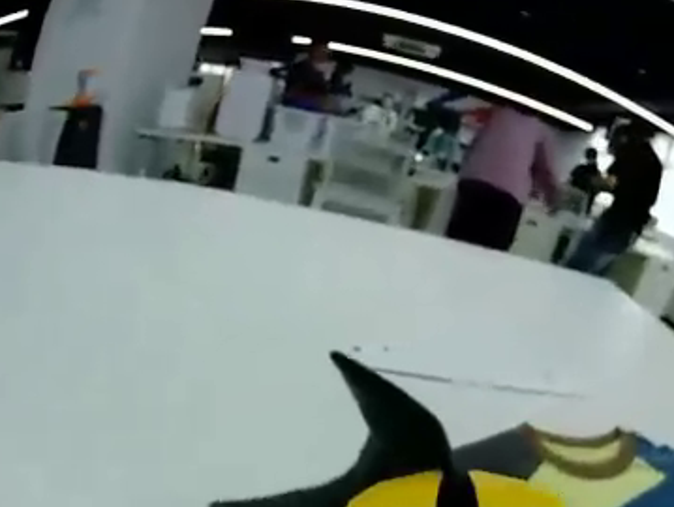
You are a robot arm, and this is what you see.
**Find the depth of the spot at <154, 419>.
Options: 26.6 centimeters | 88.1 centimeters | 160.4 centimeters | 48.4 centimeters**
26.6 centimeters

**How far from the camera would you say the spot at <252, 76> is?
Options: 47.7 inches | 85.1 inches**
85.1 inches

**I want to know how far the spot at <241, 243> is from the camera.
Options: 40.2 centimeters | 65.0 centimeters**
65.0 centimeters

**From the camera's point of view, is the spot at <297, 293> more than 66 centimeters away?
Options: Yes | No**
No

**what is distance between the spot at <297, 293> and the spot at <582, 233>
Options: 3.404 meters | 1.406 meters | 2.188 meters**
2.188 meters

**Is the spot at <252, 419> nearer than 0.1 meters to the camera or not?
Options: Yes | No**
No

